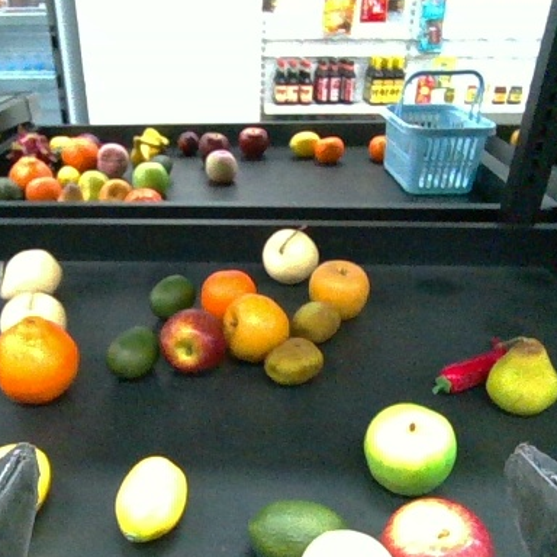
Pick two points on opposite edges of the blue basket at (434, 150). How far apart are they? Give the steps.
Real span: about 25.2 cm
Opposite edges: (386, 131), (493, 131)
Span in the image = 493 - 386 = 107 px
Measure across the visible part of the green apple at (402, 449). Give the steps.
Real span: about 8.5 cm
Opposite edges: (364, 449), (456, 449)
Span in the image = 456 - 364 = 92 px
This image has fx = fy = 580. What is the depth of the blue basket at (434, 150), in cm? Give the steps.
Distance from the camera = focal length * real span / span in the image = 580 * 25.2 / 107 = 136.6 cm
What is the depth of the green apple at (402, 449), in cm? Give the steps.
Distance from the camera = focal length * real span / span in the image = 580 * 8.5 / 92 = 53.6 cm
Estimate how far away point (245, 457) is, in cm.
64.2
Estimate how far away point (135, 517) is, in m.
0.507
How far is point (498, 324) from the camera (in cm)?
85.6
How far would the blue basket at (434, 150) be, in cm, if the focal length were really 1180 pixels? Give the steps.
Distance from the camera = focal length * real span / span in the image = 1180 * 25.2 / 107 = 277.9 cm
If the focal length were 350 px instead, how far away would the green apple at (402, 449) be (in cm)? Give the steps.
Distance from the camera = focal length * real span / span in the image = 350 * 8.5 / 92 = 32.3 cm
